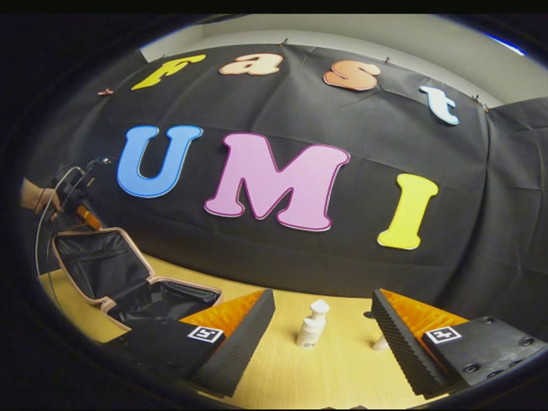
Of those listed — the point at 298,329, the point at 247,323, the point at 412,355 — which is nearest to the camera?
the point at 412,355

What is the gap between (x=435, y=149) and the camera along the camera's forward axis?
49.8cm

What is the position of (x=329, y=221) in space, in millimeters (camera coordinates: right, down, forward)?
(160, 54, 554)

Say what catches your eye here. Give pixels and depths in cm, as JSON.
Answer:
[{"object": "white pump bottle", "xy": [311, 324], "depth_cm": 32.4}]

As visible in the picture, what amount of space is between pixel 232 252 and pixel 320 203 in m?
0.325

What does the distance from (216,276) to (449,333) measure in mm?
742

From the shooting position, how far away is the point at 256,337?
0.302 ft

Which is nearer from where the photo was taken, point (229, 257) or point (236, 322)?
point (236, 322)

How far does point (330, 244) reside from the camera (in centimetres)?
56.4

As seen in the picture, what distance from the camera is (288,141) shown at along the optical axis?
21.73 inches

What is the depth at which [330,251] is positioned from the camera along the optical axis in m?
0.567

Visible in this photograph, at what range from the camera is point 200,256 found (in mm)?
626

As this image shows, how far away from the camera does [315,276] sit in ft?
1.914

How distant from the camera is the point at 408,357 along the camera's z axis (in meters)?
0.043

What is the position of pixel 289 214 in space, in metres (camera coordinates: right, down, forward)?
(0.045, 0.028, 0.560)

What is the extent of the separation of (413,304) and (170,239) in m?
0.729

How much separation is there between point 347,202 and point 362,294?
1.255ft

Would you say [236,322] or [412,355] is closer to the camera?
[412,355]
